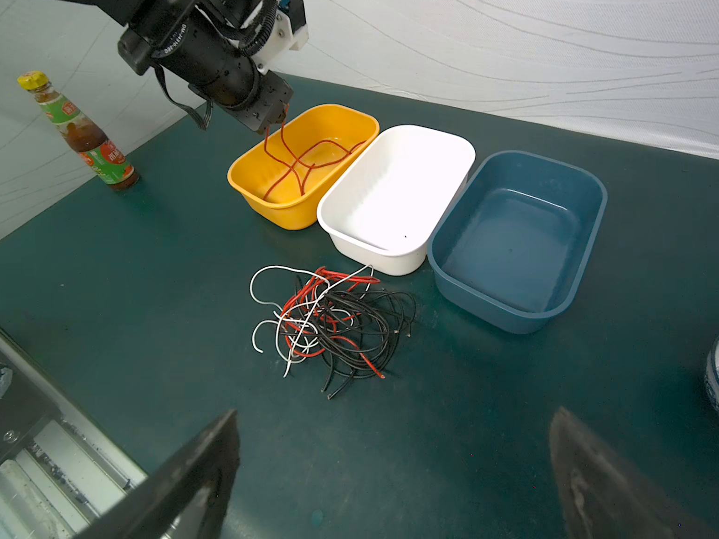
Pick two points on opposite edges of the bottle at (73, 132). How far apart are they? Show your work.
Actual size: about 5.2 cm
Edges: (65, 141), (89, 118)
Size in the image = sqrt((89 - 65)^2 + (141 - 118)^2) = 33 px
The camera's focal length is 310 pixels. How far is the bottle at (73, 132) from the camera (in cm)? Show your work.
Depth = focal length * actual size / size in the image = 310 * 5.2 / 33 = 48.8 cm
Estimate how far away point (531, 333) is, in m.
0.356
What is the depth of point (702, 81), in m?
0.480
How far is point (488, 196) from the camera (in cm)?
49.0
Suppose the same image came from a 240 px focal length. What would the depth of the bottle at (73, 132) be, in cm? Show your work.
Depth = focal length * actual size / size in the image = 240 * 5.2 / 33 = 37.8 cm
